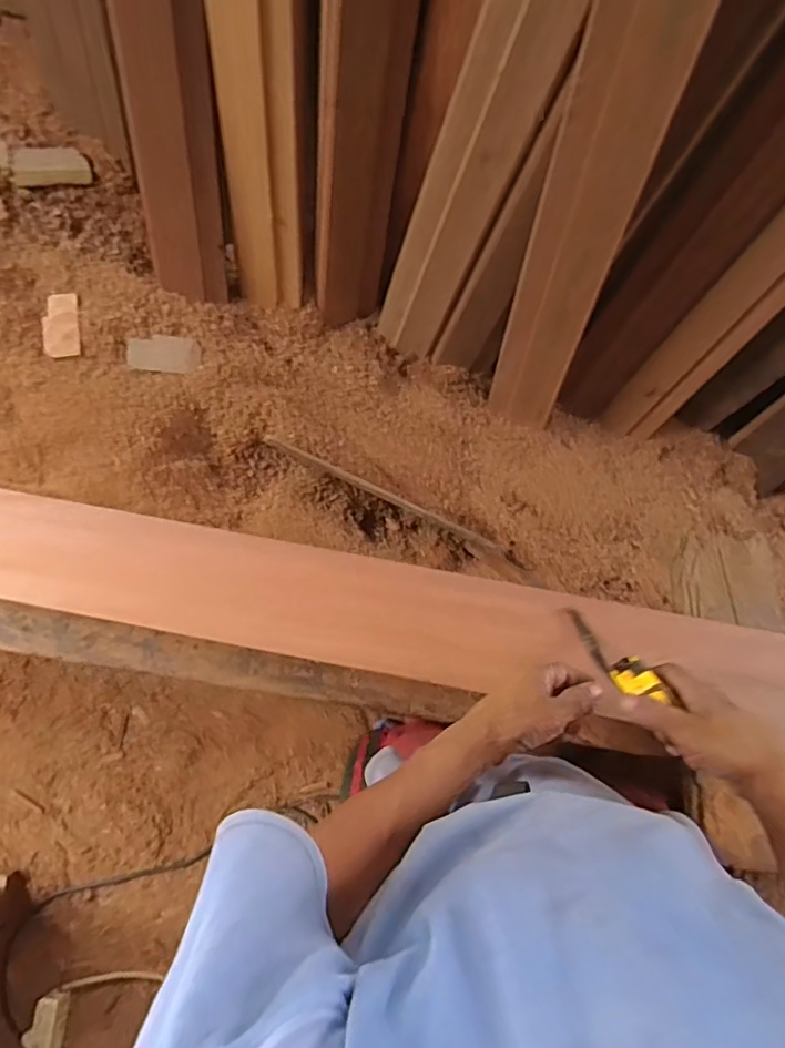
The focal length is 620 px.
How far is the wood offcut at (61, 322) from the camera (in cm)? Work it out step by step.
Endpoints: (58, 293), (62, 359)
Actual size ~ 9.6 cm
Size in pixels = sqrt((62 - 58)**2 + (359 - 293)**2) = 66 px
Depth = focal length * actual size / size in pixels = 620 * 9.6 / 66 = 90.2 cm
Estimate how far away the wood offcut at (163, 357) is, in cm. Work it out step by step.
Endpoints: (125, 352), (200, 358)
Actual size ~ 11.4 cm
Size in pixels = sqrt((200 - 125)**2 + (358 - 352)**2) = 75 px
Depth = focal length * actual size / size in pixels = 620 * 11.4 / 75 = 94.2 cm
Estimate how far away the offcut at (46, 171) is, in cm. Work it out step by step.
Endpoints: (10, 168), (91, 165)
Actual size ~ 12.1 cm
Size in pixels = sqrt((91 - 10)**2 + (168 - 165)**2) = 81 px
Depth = focal length * actual size / size in pixels = 620 * 12.1 / 81 = 92.6 cm
